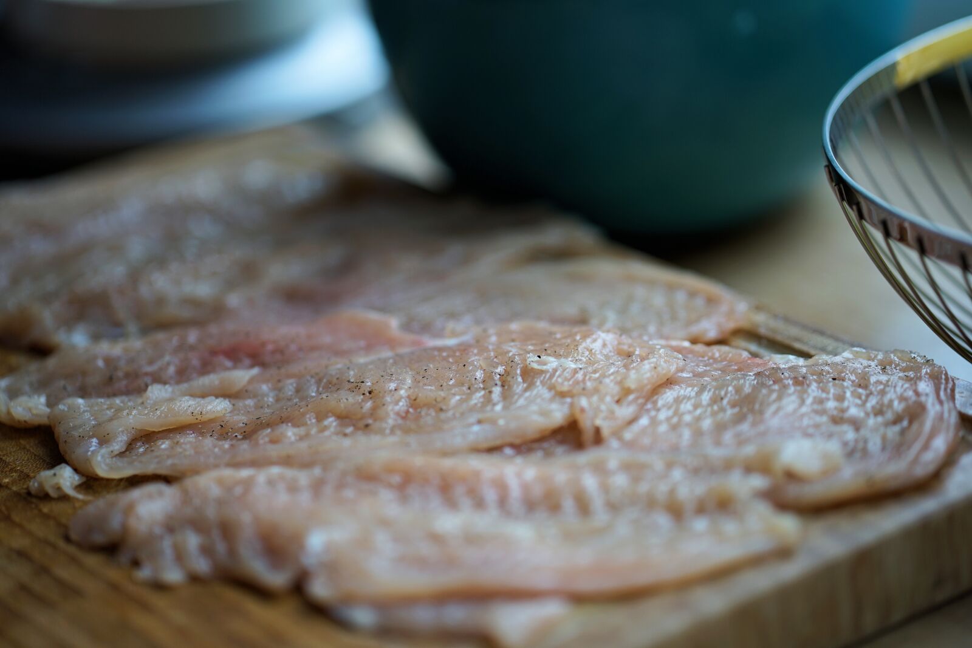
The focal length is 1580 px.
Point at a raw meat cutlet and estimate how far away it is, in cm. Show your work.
Pixel: (444, 525)
Edge pixels: (70, 529), (794, 525)
Span in pixels = sqrt((794 - 70)^2 + (529 - 525)^2) = 724 px
Actual span: about 17.5 cm
Depth = focal length * actual span / span in pixels = 1580 * 17.5 / 724 = 38.2 cm
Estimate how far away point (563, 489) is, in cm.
38.7
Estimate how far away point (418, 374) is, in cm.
43.9
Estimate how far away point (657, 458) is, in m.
0.393
